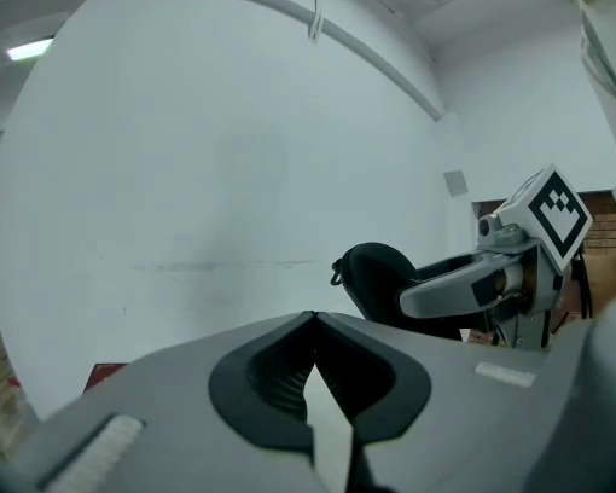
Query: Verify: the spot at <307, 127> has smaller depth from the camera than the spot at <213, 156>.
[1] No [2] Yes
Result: 1
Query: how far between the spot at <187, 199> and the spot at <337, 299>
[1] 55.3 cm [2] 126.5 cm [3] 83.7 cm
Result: 1
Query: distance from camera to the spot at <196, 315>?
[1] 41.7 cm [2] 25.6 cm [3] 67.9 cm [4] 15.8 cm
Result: 1
